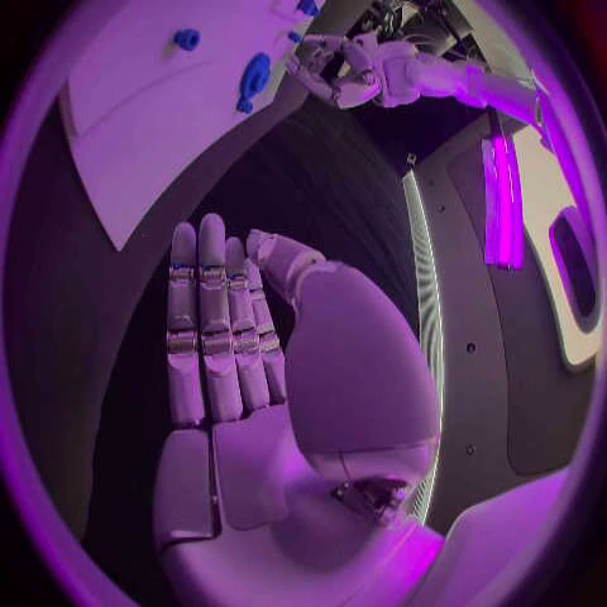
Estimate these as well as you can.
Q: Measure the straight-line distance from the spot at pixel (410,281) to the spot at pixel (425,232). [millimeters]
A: 649 millimeters
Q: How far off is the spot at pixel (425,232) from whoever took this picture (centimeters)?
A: 164.7 centimeters
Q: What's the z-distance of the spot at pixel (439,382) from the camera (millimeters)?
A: 1163 millimeters
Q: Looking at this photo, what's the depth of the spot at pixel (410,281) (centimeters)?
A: 152.0 centimeters
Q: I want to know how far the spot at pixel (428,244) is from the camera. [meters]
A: 1.595 meters
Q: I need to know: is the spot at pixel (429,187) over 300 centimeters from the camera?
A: Nope
